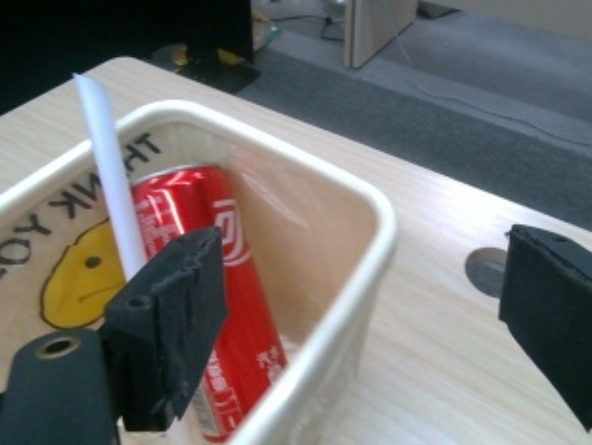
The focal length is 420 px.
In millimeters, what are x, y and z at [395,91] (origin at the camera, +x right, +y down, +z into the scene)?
(392, -514, 1602)

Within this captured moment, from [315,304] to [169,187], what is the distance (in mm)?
119

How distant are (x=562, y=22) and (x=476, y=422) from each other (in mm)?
1388

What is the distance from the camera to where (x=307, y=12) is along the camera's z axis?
81.44 inches

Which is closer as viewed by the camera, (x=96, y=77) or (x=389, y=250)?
(x=389, y=250)

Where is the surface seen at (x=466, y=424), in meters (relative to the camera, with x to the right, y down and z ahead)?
(0.107, 0.127, 0.254)

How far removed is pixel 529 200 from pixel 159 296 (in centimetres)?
135.8

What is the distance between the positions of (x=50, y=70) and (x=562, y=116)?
1712mm

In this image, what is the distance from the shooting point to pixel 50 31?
1222 millimetres

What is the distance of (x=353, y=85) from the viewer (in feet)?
5.373

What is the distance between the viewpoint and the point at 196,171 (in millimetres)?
218

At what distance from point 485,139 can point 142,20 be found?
4.162ft

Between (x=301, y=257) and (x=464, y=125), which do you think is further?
(x=464, y=125)

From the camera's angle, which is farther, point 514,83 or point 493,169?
point 514,83

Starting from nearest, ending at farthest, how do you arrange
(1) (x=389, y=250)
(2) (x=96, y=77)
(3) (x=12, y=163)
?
(1) (x=389, y=250) < (3) (x=12, y=163) < (2) (x=96, y=77)

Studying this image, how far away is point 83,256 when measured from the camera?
0.233 m

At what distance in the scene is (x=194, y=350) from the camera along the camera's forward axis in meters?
0.083

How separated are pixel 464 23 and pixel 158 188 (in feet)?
7.109

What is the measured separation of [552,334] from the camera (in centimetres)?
7.8

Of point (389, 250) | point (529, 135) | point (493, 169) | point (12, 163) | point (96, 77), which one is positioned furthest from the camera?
point (529, 135)

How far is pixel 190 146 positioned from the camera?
0.245m

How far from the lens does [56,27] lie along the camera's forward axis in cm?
123.3

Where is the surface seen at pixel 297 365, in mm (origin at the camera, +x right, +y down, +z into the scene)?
(1, 47, 137)
